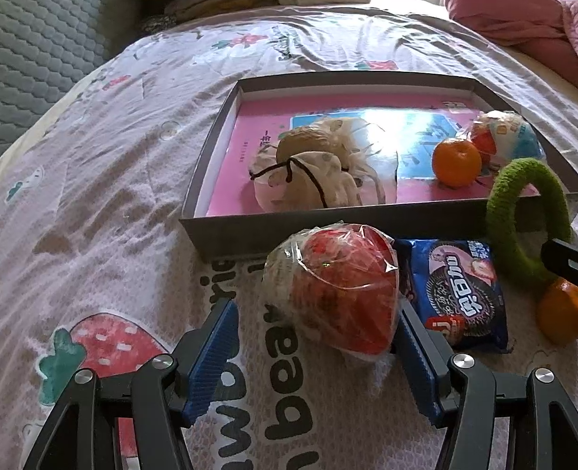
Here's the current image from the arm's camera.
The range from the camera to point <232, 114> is 278 mm.
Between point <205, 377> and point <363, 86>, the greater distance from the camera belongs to point <363, 86>.
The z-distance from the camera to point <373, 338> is 89 mm.
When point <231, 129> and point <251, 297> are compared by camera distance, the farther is point <231, 129>.
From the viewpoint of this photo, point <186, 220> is 156 mm away.
